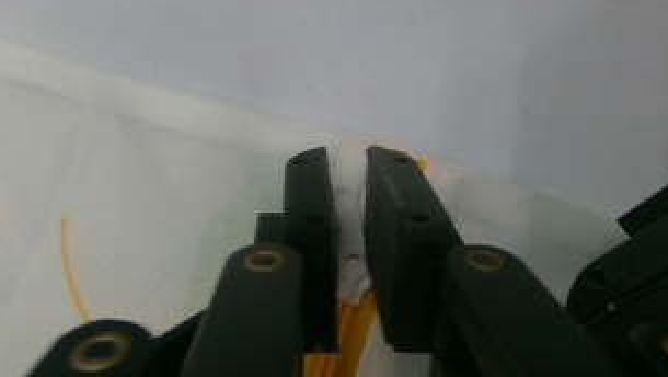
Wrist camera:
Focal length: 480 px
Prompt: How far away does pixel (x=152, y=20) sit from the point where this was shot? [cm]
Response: 13.6 centimeters

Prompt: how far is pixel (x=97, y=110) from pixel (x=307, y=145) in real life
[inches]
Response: 2.3 inches

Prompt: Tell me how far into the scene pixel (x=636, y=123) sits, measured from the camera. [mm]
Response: 122 millimeters

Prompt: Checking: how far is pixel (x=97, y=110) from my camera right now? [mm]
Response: 125 millimeters

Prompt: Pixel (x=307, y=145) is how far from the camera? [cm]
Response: 12.1 centimeters

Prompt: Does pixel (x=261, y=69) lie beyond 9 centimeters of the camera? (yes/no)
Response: yes

